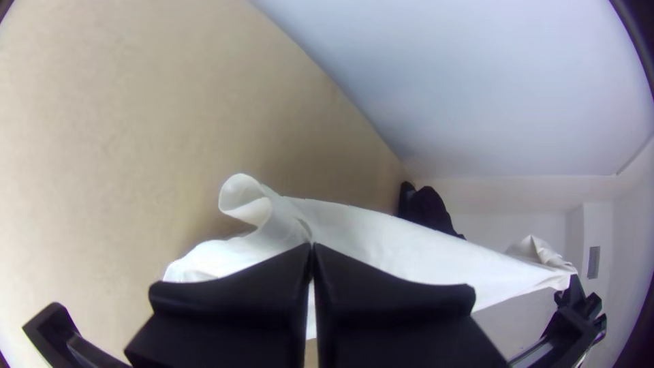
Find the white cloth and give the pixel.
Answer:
(381, 246)

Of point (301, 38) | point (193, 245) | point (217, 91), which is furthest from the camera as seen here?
point (301, 38)

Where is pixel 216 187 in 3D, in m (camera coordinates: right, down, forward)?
(-0.087, -0.001, 0.207)

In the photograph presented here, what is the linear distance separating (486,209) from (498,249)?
16.08 inches

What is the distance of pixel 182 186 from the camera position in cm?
17.9

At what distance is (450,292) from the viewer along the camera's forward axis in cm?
4.4

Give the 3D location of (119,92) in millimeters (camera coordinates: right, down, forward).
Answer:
(-150, -76, 127)

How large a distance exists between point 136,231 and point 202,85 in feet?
0.47

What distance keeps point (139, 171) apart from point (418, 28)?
0.46 metres

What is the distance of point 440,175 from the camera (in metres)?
0.97

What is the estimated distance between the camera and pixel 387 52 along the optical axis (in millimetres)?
396

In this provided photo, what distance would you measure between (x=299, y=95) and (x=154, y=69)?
0.643 ft

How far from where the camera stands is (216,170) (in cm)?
20.7

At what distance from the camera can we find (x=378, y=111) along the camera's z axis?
1.989 feet

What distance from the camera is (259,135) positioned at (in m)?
0.25

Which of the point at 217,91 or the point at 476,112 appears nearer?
the point at 217,91

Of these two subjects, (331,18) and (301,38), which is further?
(301,38)

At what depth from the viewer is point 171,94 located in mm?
166
